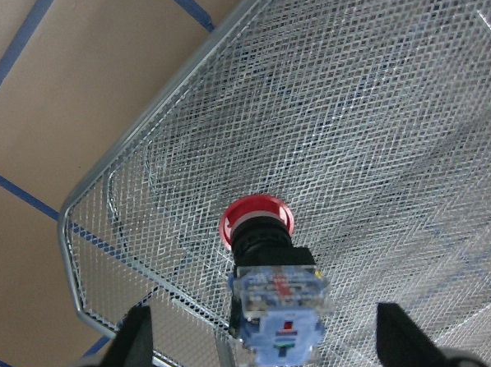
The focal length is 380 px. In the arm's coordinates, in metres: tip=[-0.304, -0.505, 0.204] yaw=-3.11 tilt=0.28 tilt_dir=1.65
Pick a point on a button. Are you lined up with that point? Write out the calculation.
Button: pixel (271, 295)
Spot straight below the gripper: (261, 314)
Offset right in the image ≈ 0.004 m
Offset up in the image ≈ 0.009 m
Image right, in the arm's axes = (cos(yaw), sin(yaw)) = (cos(-3.11), sin(-3.11)) = (-1.000, -0.032)
Image up, in the arm's axes = (-sin(yaw), cos(yaw)) = (0.032, -1.000)
Move = offset right × image right + offset up × image up = 0.004 × (-1.000, -0.032) + 0.009 × (0.032, -1.000) = (-0.004, -0.009) m
New position = tip + move = (-0.304, -0.505) + (-0.004, -0.009) = (-0.308, -0.514) m
Distance to move = √((-0.004)² + (-0.009)²) = 0.010 m
Lined up (within 0.02 m)? 0.010 < 0.02, so yes
